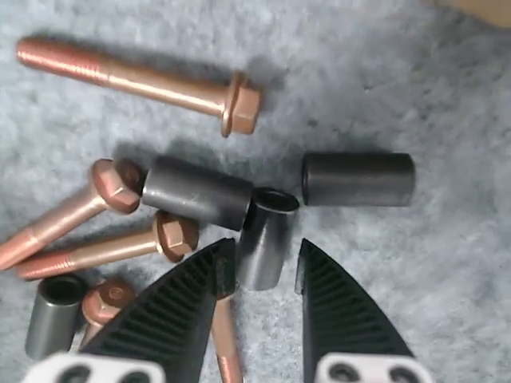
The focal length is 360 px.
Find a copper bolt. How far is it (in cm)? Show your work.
Position in the image: (235, 103)
Opposite edges: (52, 40), (257, 113)
Size in the image = sqrt((257 - 52)**2 + (113 - 40)**2) = 218 px
Actual size ~ 6.9 cm
Depth = focal length * actual size / size in the image = 360 * 6.9 / 218 = 11.4 cm
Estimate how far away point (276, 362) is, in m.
0.169
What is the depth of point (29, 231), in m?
0.130
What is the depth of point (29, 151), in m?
0.128
